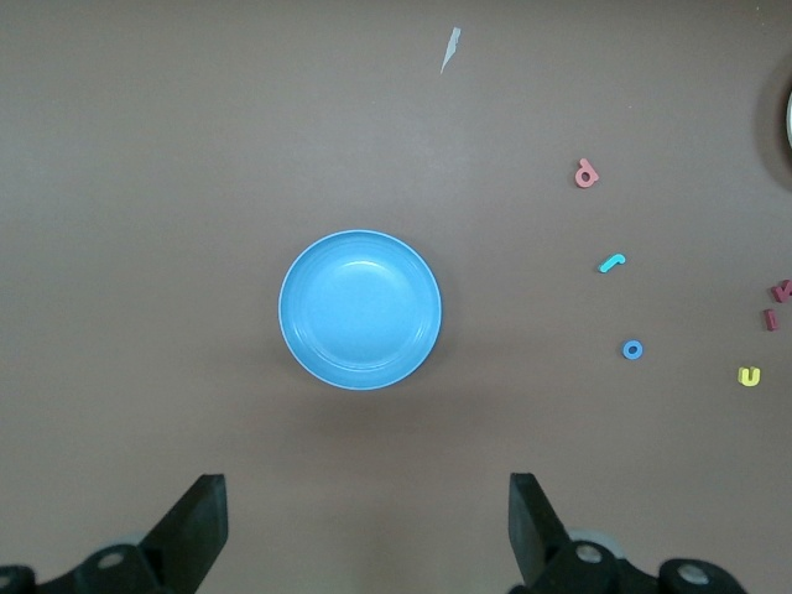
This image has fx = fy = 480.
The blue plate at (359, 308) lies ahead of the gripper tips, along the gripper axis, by 44.3cm.
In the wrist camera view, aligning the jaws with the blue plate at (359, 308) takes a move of 4.1cm left and 1.6cm up.
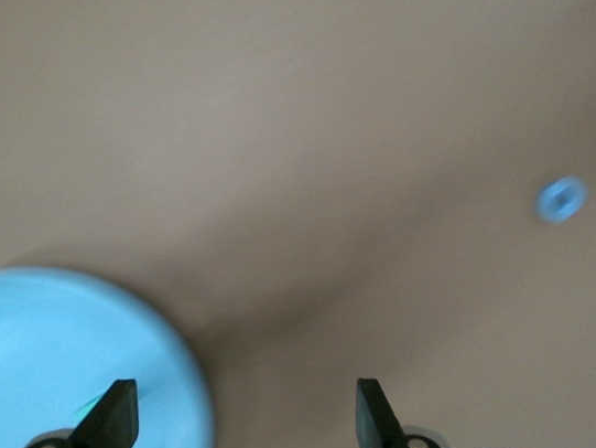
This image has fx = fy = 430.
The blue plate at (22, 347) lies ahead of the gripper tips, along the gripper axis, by 8.8cm.
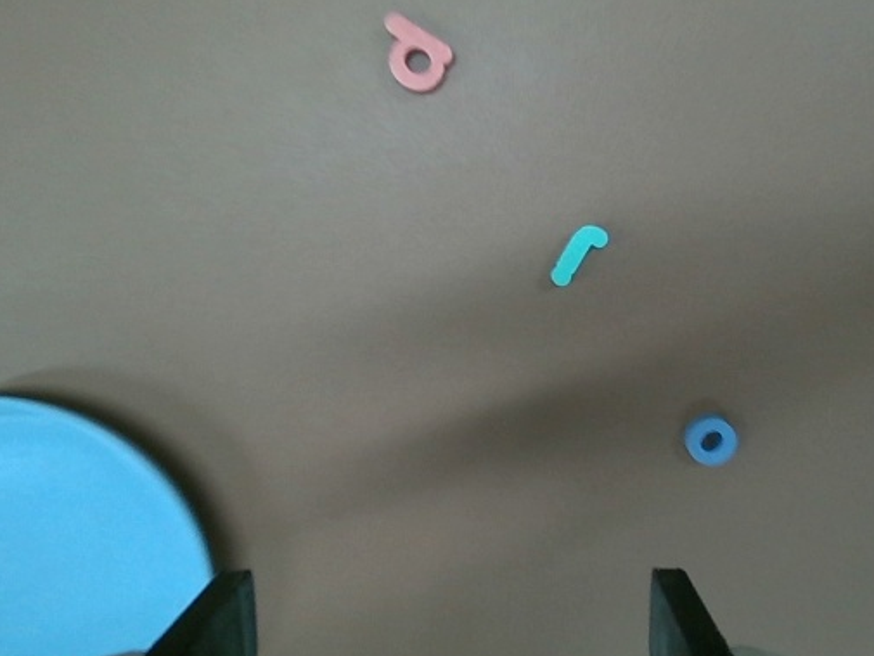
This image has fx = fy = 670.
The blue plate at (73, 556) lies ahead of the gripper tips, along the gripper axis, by 17.1cm.
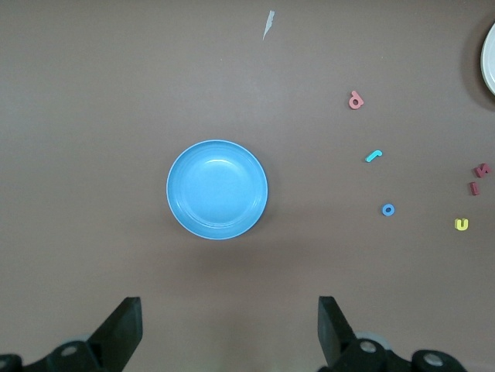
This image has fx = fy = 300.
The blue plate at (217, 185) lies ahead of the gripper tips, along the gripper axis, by 44.5cm.
